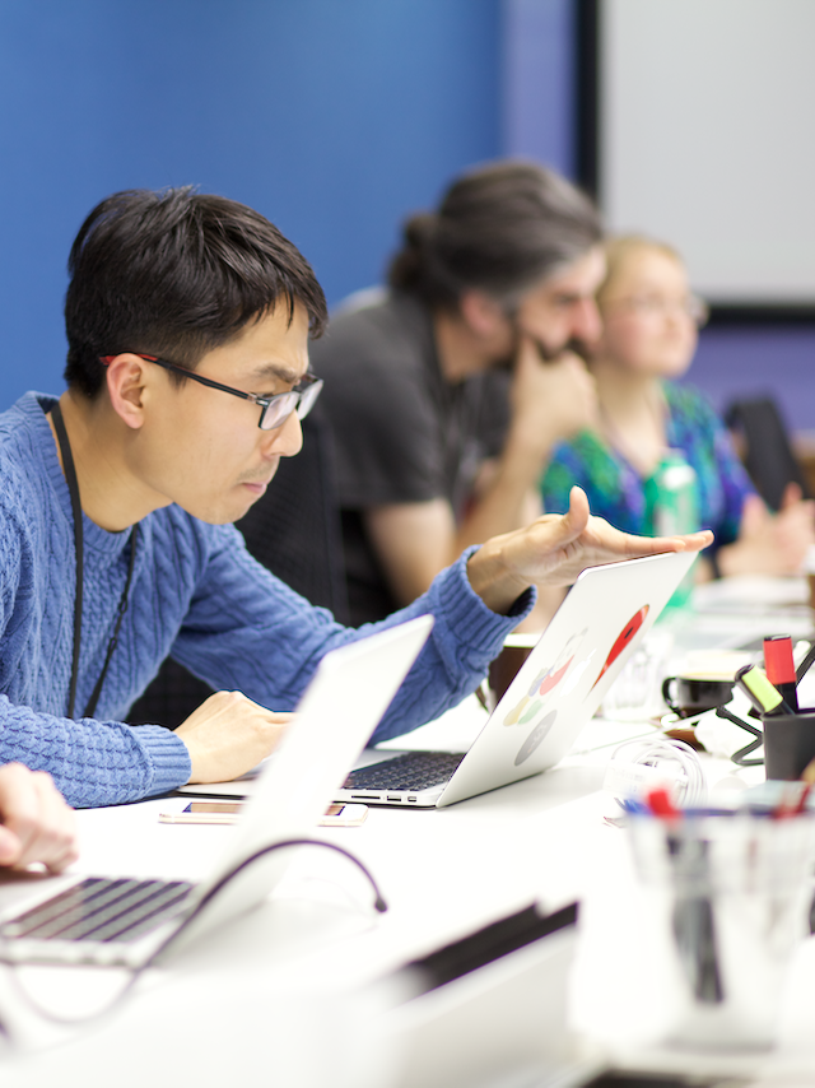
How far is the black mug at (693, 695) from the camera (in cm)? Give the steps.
Edge pixels: (662, 696), (732, 699)
Actual size parallel to the image plane ≈ 4.7 cm
Apparent size = √((732 − 662)² + (699 − 696)²) = 70 px
Focal length ≈ 5370 px
Distance from the camera = focal length × actual size ÷ apparent size = 5370 × 4.7 ÷ 70 = 360.6 cm
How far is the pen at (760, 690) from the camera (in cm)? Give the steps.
Edge pixels: (743, 666), (780, 714)
Actual size parallel to the image plane ≈ 3.7 cm
Apparent size = √((780 − 743)² + (714 − 666)²) = 61 px
Distance from the camera = focal length × actual size ÷ apparent size = 5370 × 3.7 ÷ 61 = 325.7 cm
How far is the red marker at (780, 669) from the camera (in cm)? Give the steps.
Edge pixels: (785, 634), (791, 711)
Actual size parallel to the image plane ≈ 4.8 cm
Apparent size = √((791 − 785)² + (711 − 634)²) = 77 px
Distance from the camera = focal length × actual size ÷ apparent size = 5370 × 4.8 ÷ 77 = 334.8 cm
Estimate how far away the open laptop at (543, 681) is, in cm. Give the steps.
Edge pixels: (402, 806), (694, 552)
Actual size parallel to the image plane ≈ 24.3 cm
Apparent size = √((694 − 402)² + (806 − 552)²) = 387 px
Distance from the camera = focal length × actual size ÷ apparent size = 5370 × 24.3 ÷ 387 = 337.2 cm
